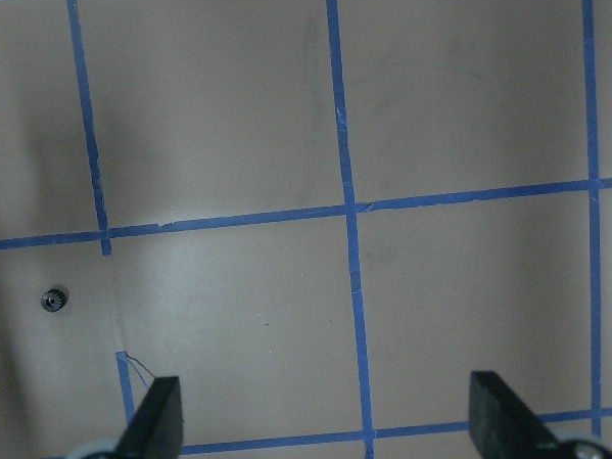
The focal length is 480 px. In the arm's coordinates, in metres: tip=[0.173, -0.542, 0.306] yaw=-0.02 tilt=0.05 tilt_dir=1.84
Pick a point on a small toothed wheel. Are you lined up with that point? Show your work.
Small toothed wheel: pixel (54, 300)
Where the gripper would land: (305, 252)
Error right in the image ≈ -0.253 m
Error up in the image ≈ -0.043 m
Image right, in the arm's axes = (cos(yaw), sin(yaw)) = (cos(-0.02), sin(-0.02)) = (1.000, -0.020)
Image up, in the arm's axes = (-sin(yaw), cos(yaw)) = (0.020, 1.000)
Move = error right × image right + error up × image up = -0.253 × (1.000, -0.020) + (-0.043) × (0.020, 1.000) = (-0.254, -0.038) m
Target = tip + move = (0.173, -0.542) + (-0.254, -0.038) = (-0.081, -0.580) m
Length of the move = √((-0.254)² + (-0.038)²) = 0.257 m
Lined up (within 0.02 m)? 0.257 ≥ 0.02, so no
